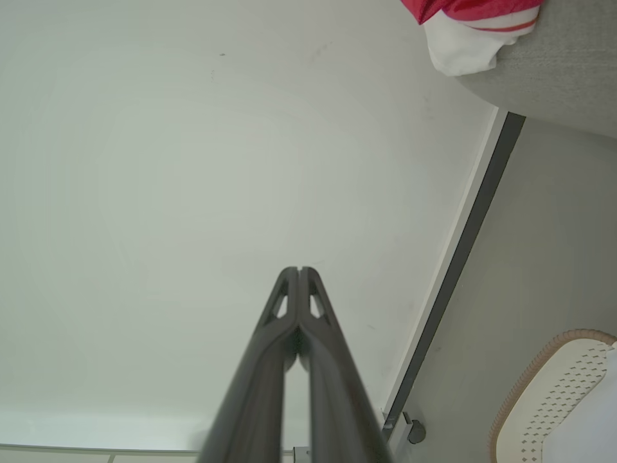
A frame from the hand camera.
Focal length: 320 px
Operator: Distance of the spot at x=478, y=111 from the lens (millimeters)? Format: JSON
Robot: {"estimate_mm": 623}
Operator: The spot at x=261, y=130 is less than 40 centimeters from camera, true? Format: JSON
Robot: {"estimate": false}
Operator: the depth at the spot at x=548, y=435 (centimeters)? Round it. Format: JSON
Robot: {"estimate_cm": 45}
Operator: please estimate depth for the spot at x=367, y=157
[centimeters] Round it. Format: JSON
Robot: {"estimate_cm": 65}
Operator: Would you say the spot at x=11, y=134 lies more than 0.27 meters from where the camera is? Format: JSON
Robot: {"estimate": true}
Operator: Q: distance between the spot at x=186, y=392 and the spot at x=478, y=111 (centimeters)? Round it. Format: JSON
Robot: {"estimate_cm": 106}
